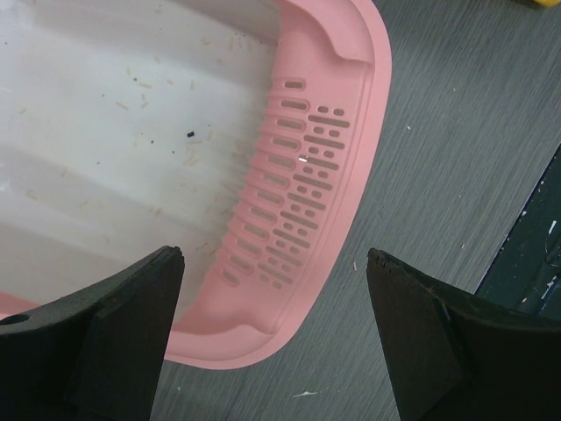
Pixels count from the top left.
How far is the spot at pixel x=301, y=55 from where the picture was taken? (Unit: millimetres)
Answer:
208 millimetres.
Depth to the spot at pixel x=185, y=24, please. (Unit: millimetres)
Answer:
287 millimetres.
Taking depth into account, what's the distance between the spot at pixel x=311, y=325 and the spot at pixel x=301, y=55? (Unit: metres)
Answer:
0.238 metres.
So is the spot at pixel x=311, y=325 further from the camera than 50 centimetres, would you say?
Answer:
No.
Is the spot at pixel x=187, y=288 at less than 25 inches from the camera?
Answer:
Yes.
